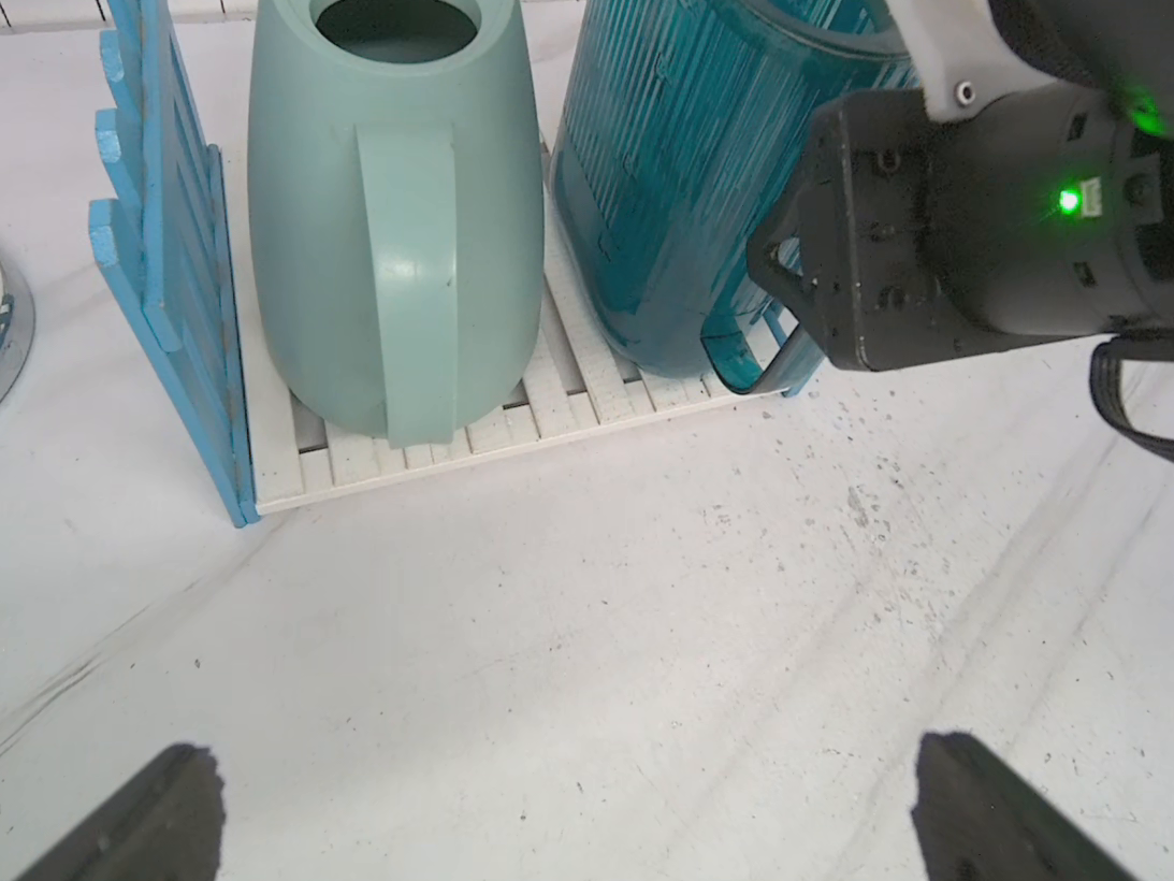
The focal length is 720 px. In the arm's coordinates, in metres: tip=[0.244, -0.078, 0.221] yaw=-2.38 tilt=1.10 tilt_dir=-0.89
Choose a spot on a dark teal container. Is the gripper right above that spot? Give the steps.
Dark teal container: pixel (725, 39)
Spot straight below the gripper: (438, 855)
Error right in the picture ≈ 0.062 m
Error up in the picture ≈ 0.190 m
Picture right, in the arm's axes = (cos(yaw), sin(yaw)) = (cos(-2.38), sin(-2.38)) = (-0.724, -0.690)
Picture up, in the arm's axes = (-sin(yaw), cos(yaw)) = (0.690, -0.724)
Move = error right · picture right + error up · picture up = 0.062 · (-0.724, -0.690) + 0.190 · (0.690, -0.724) = (0.086, -0.180) m
Target = tip + move = (0.244, -0.078) + (0.086, -0.180) = (0.330, -0.258) m
Length of the move = √(0.086² + (-0.180)²) = 0.199 m
Lined up (within 0.02 m)? 0.199 ≥ 0.02, so no
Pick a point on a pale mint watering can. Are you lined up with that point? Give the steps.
Pale mint watering can: pixel (395, 142)
Spot straight below the gripper: (438, 855)
Error right in the picture ≈ -0.035 m
Error up in the picture ≈ 0.156 m
Picture right, in the arm's axes = (cos(yaw), sin(yaw)) = (cos(-2.38), sin(-2.38)) = (-0.724, -0.690)
Picture up, in the arm's axes = (-sin(yaw), cos(yaw)) = (0.690, -0.724)
Move = error right · picture right + error up · picture up = -0.035 · (-0.724, -0.690) + 0.156 · (0.690, -0.724) = (0.133, -0.089) m
Target = tip + move = (0.244, -0.078) + (0.133, -0.089) = (0.377, -0.167) m
Length of the move = √(0.133² + (-0.089)²) = 0.160 m
Lined up (within 0.02 m)? 0.160 ≥ 0.02, so no
